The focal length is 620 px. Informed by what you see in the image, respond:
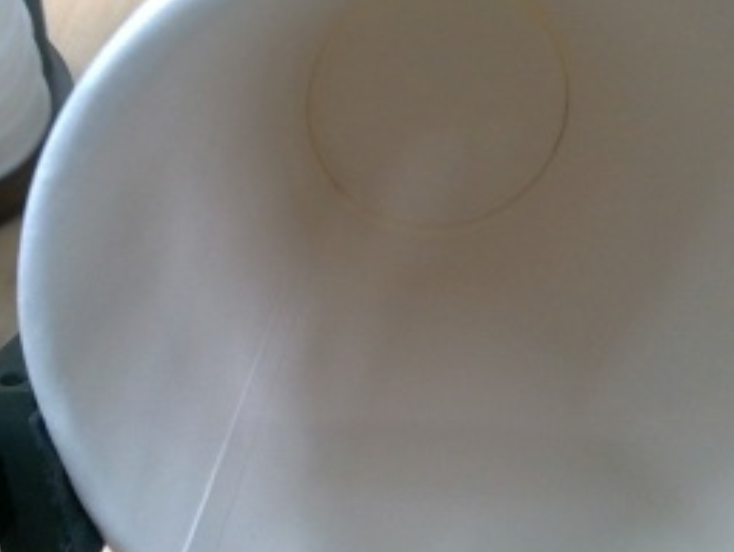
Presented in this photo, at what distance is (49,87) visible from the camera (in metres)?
0.230

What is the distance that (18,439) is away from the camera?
60mm

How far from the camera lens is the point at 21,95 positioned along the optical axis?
0.646 ft

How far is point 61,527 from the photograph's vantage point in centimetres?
6.4

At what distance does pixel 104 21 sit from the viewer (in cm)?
26.4

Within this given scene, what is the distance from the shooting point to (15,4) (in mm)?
180

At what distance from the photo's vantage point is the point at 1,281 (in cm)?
20.8
